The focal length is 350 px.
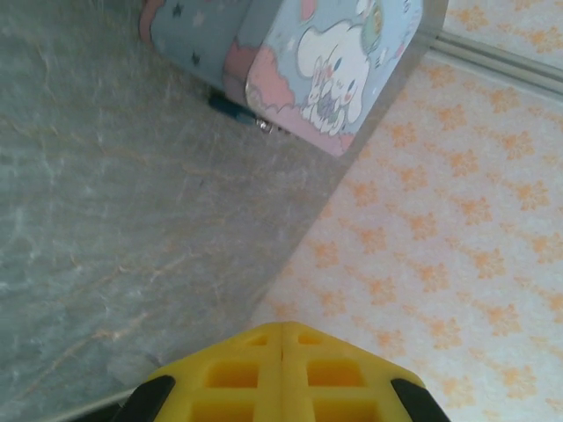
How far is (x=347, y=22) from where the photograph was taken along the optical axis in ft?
0.595

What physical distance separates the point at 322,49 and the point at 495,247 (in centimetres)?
57.5

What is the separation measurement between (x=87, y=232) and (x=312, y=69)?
16.5 cm

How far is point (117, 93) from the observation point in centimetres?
18.1

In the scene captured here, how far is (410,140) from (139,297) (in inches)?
23.05

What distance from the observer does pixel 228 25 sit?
144 mm

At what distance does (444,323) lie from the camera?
0.598m

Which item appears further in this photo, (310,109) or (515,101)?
(515,101)

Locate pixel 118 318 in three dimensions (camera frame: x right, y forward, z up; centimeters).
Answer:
(-13.3, 28.8, -9.0)

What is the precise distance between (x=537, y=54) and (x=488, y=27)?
0.096m

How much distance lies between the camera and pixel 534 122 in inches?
24.56

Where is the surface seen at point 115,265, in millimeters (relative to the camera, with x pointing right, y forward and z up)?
(-117, 250, -39)

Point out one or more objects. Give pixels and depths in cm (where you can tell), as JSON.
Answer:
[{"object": "tin", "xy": [339, 61], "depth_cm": 19.7}, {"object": "key", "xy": [230, 107]}]

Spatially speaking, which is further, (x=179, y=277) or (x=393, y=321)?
(x=393, y=321)

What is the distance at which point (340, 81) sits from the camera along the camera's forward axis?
213 millimetres

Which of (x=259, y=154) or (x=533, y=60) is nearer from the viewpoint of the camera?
(x=259, y=154)

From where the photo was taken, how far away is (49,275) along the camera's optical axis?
207 mm

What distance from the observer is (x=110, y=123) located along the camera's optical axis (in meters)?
0.186
